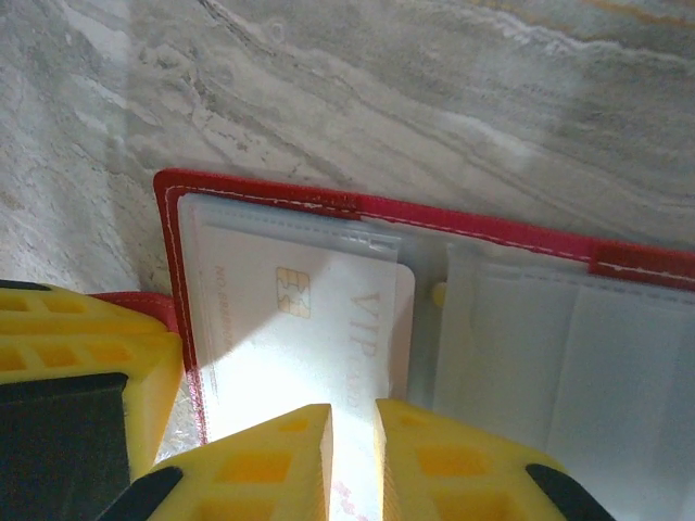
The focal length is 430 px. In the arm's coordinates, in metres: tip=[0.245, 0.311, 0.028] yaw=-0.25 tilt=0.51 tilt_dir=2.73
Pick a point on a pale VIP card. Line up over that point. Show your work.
Pale VIP card: at (298, 331)
Going straight down, the gripper lands at: (362, 410)
Offset right in the image ≈ -0.016 m
Offset up in the image ≈ 0.017 m
Image right, in the arm's axes = (cos(yaw), sin(yaw)) = (cos(-0.25), sin(-0.25)) = (0.969, -0.247)
Image up, in the arm's axes = (-sin(yaw), cos(yaw)) = (0.247, 0.969)
Move = offset right × image right + offset up × image up = -0.016 × (0.969, -0.247) + 0.017 × (0.247, 0.969) = (-0.011, 0.020) m
Target = tip + move = (0.245, 0.311) + (-0.011, 0.020) = (0.234, 0.331) m
Length of the move = √((-0.011)² + 0.020²) = 0.023 m
Lined up before the move (within 0.02 m)? 0.023 ≥ 0.02, so no
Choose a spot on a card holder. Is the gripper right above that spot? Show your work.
Card holder: at (568, 363)
Going straight down, the gripper lands at: (362, 410)
Offset right in the image ≈ 0.040 m
Offset up in the image ≈ 0.023 m
Image right, in the arm's axes = (cos(yaw), sin(yaw)) = (cos(-0.25), sin(-0.25)) = (0.969, -0.247)
Image up, in the arm's axes = (-sin(yaw), cos(yaw)) = (0.247, 0.969)
Move = offset right × image right + offset up × image up = 0.040 × (0.969, -0.247) + 0.023 × (0.247, 0.969) = (0.044, 0.012) m
Target = tip + move = (0.245, 0.311) + (0.044, 0.012) = (0.289, 0.323) m
Length of the move = √(0.044² + 0.012²) = 0.046 m
Lined up (within 0.02 m)? 0.046 ≥ 0.02, so no
